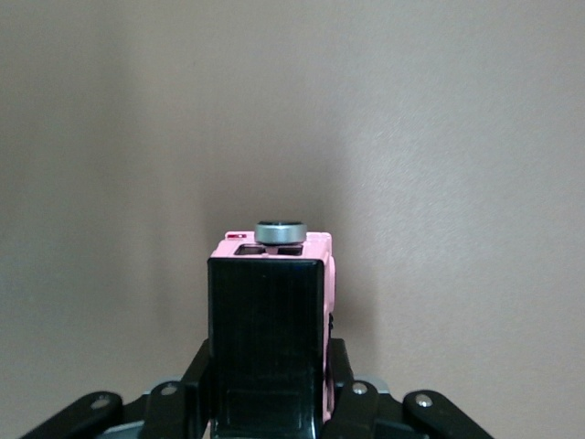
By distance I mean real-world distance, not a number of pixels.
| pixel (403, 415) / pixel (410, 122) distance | 130 millimeters |
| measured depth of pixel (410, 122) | 174 millimeters |
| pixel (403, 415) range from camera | 107 millimeters |
